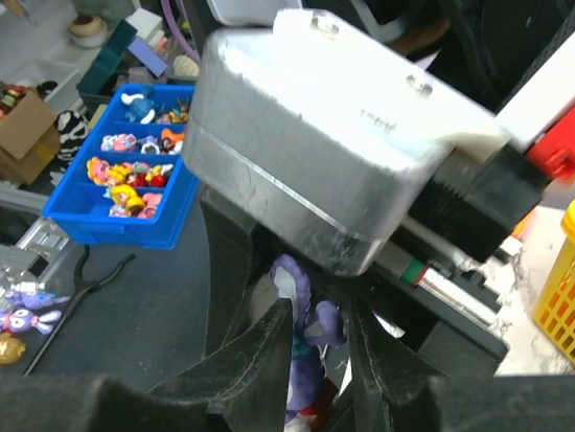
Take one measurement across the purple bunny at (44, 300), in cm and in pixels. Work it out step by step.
Physical span ≈ 9.0 cm
Endpoints: (7, 299), (66, 301)
Apparent span = √((66 - 7)² + (301 - 299)²) = 59 px
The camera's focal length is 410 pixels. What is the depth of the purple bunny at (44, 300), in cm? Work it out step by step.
Depth = focal length · physical span / apparent span = 410 · 9.0 / 59 = 62.5 cm
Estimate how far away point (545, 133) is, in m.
0.061
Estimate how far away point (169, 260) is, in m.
0.703
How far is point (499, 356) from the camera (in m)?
0.112
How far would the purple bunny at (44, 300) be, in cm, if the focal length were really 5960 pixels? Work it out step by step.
Depth = focal length · physical span / apparent span = 5960 · 9.0 / 59 = 909.2 cm
